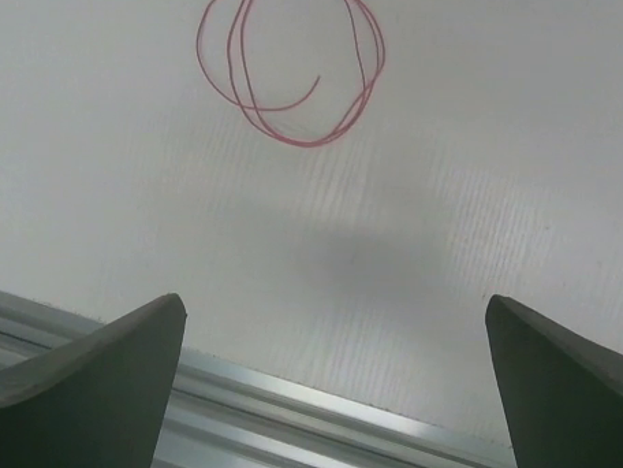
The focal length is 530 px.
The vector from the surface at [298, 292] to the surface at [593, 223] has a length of 18.2cm.
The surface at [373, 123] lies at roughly 32.2cm from the camera.
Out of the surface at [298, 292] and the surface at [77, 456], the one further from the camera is the surface at [298, 292].
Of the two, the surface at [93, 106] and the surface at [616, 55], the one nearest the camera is the surface at [616, 55].
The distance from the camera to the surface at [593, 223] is 30.5cm.
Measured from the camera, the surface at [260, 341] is 34.2cm away.
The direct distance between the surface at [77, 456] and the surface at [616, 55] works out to 33.0cm.
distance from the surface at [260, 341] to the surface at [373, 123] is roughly 15.4cm
